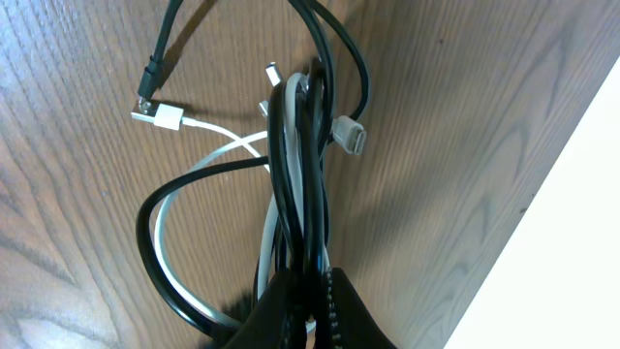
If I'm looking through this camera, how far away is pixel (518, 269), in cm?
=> Around 48.3 cm.
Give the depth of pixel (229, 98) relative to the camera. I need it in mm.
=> Around 200 mm.
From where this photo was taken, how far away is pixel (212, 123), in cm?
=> Around 20.7 cm.
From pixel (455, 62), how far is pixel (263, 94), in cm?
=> Around 15.5 cm.
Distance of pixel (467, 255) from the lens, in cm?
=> Around 46.5 cm.
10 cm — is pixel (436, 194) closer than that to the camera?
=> No.
